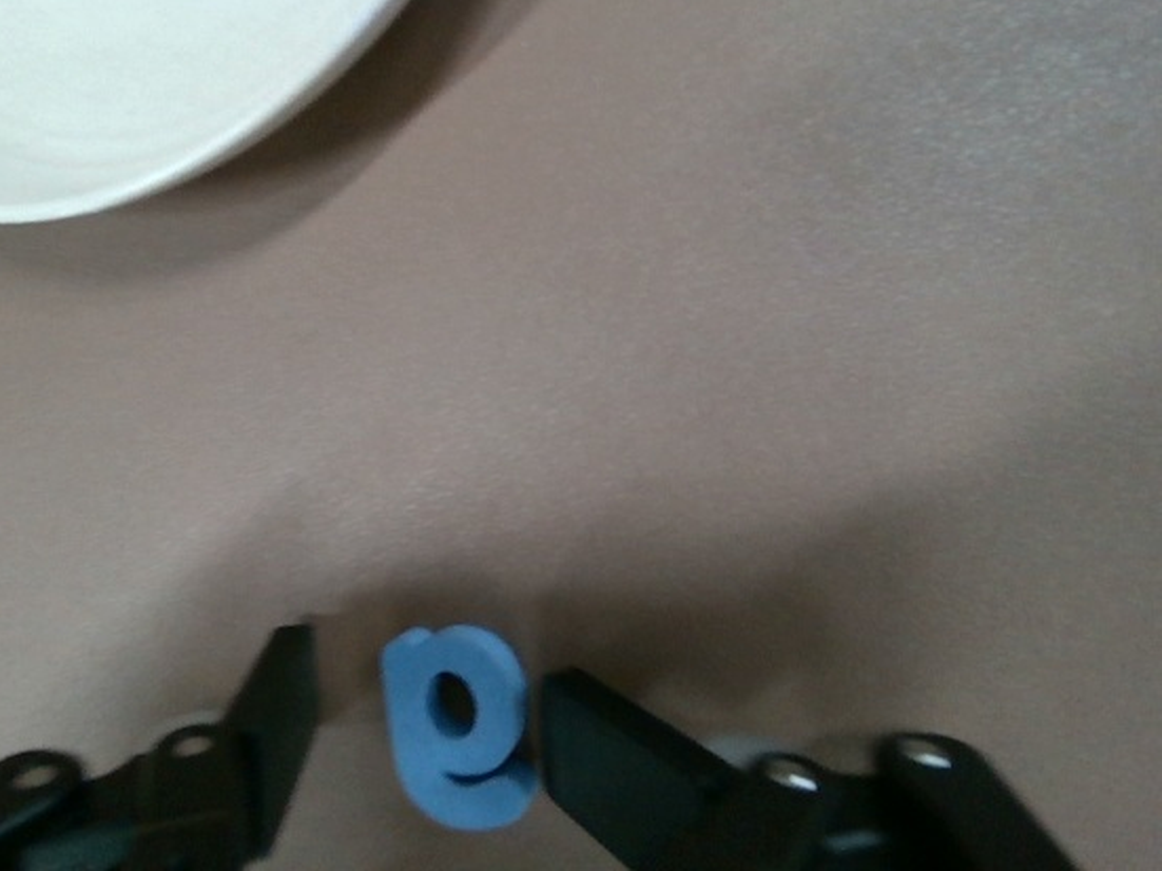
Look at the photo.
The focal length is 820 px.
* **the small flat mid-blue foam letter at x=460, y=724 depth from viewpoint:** 14 centimeters
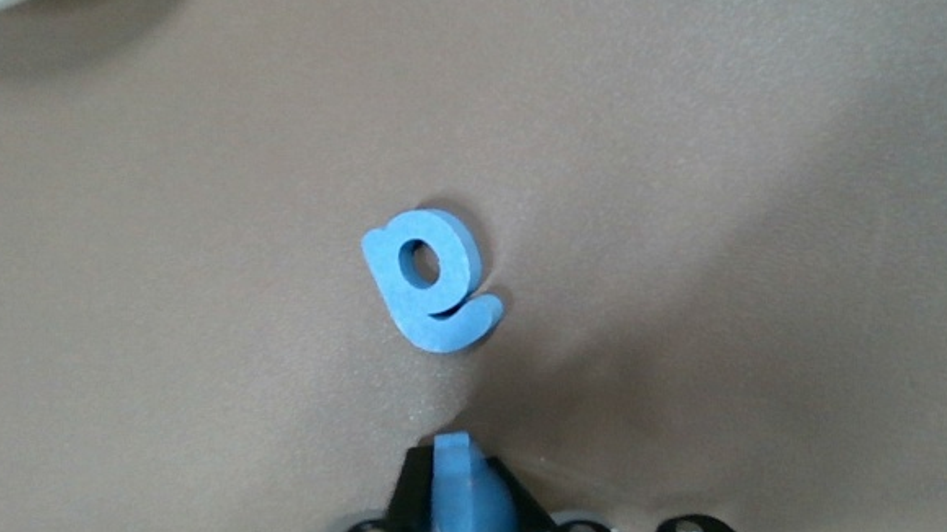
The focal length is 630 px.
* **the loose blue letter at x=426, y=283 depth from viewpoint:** 15 centimeters
